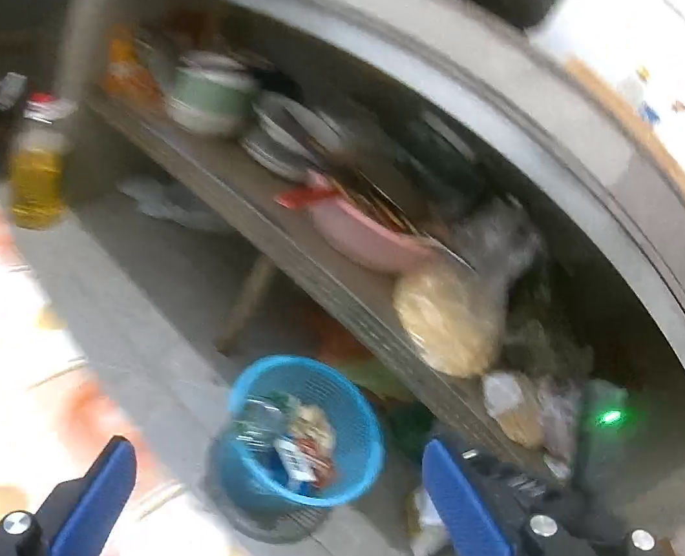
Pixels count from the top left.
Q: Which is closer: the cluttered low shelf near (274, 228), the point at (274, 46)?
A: cluttered low shelf near (274, 228)
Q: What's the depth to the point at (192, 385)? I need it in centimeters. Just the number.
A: 72.2
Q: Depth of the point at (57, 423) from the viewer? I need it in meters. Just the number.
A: 0.163
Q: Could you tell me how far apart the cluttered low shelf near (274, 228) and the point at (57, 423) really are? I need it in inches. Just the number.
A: 17.9
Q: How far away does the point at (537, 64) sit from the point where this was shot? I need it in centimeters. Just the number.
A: 27.7
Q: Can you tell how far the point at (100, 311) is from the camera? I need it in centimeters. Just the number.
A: 72.2
